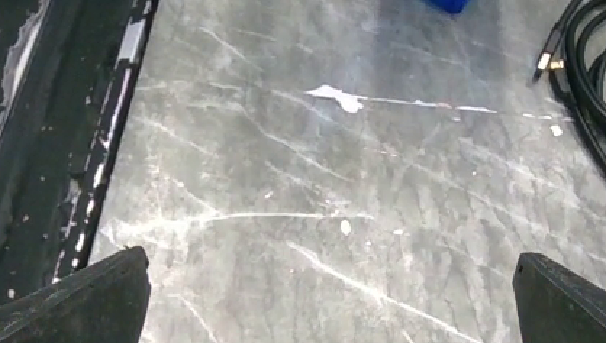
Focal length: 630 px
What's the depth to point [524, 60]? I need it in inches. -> I'd estimate 15.4 in.
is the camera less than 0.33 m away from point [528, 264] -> Yes.
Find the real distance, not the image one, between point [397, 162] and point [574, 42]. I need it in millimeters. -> Around 140 mm, point to point.
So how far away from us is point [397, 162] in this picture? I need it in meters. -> The camera is 0.362 m from point [397, 162].
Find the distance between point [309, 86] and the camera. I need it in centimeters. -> Its depth is about 38.6 cm.
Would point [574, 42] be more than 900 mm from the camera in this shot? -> No.
